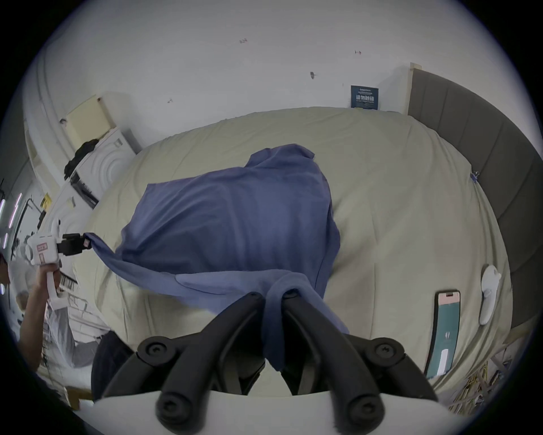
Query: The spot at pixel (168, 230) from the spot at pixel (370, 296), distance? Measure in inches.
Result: 18.1 in
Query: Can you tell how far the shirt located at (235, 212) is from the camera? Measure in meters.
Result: 0.343 m
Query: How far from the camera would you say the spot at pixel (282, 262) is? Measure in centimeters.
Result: 26.2 cm
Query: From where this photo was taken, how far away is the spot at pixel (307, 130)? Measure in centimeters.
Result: 53.7 cm
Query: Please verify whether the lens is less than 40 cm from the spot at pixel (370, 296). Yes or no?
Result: Yes
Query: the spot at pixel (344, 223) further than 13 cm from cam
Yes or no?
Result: Yes
